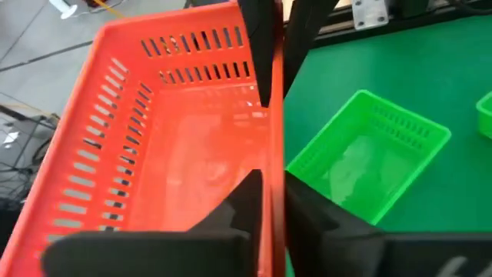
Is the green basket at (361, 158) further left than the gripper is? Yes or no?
no
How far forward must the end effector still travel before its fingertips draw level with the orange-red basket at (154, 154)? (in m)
about 0.09 metres
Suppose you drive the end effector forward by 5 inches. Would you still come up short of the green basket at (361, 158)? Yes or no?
yes
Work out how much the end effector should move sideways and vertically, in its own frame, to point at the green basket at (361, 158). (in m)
right by 0.14 metres, down by 0.08 metres
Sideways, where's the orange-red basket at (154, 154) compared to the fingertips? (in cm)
left by 9 centimetres
